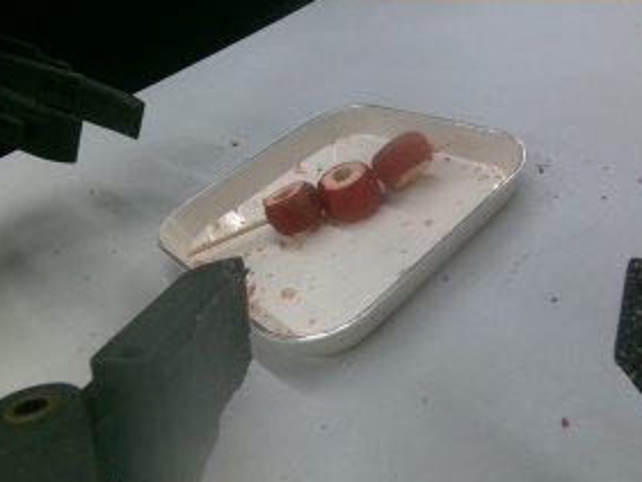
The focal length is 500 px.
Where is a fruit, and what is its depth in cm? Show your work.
Pixel: (350, 188)
Endpoints: (321, 191), (380, 191)
Size in pixels = 380 - 321 = 59 px
Real size ~ 2.9 cm
Depth = focal length * real size / size in pixels = 500 * 2.9 / 59 = 24.6 cm
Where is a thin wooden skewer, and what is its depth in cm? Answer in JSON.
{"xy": [247, 227], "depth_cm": 26.3}
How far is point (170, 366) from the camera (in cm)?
6.6
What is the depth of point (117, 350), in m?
0.07
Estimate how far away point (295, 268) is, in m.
0.23
